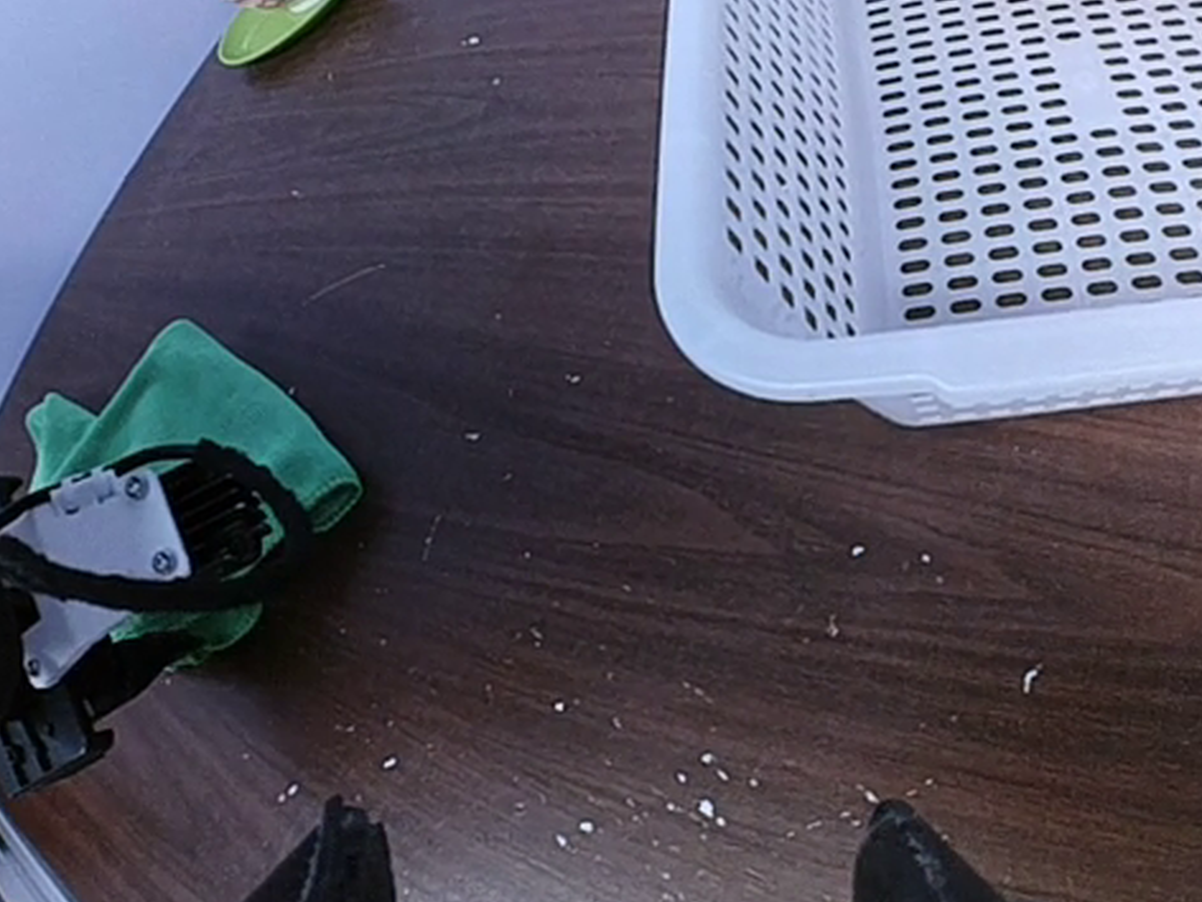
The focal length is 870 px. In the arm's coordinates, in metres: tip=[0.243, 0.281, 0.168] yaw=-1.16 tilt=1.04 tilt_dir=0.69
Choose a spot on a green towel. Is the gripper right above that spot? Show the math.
Green towel: at (192, 393)
Going straight down, the gripper lands at: (858, 851)
Offset right in the picture ≈ -0.283 m
Offset up in the picture ≈ 0.210 m
Picture right, in the arm's axes = (cos(yaw), sin(yaw)) = (cos(-1.16), sin(-1.16)) = (0.399, -0.917)
Picture up, in the arm's axes = (-sin(yaw), cos(yaw)) = (0.917, 0.399)
Move = offset right · picture right + offset up · picture up = -0.283 · (0.399, -0.917) + 0.210 · (0.917, 0.399) = (0.080, 0.343) m
Target = tip + move = (0.243, 0.281) + (0.080, 0.343) = (0.323, 0.624) m
Distance to move = √(0.080² + 0.343²) = 0.352 m
Lined up (within 0.02 m)? 0.352 ≥ 0.02, so no
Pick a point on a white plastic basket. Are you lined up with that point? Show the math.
White plastic basket: at (961, 197)
Going straight down, the gripper lands at: (858, 851)
Offset right in the picture ≈ 0.073 m
Offset up in the picture ≈ 0.211 m
Picture right, in the arm's axes = (cos(yaw), sin(yaw)) = (cos(-1.16), sin(-1.16)) = (0.399, -0.917)
Picture up, in the arm's axes = (-sin(yaw), cos(yaw)) = (0.917, 0.399)
Move = offset right · picture right + offset up · picture up = 0.073 · (0.399, -0.917) + 0.211 · (0.917, 0.399) = (0.223, 0.017) m
Target = tip + move = (0.243, 0.281) + (0.223, 0.017) = (0.466, 0.298) m
Distance to move = √(0.223² + 0.017²) = 0.224 m
Lined up (within 0.02 m)? 0.224 ≥ 0.02, so no
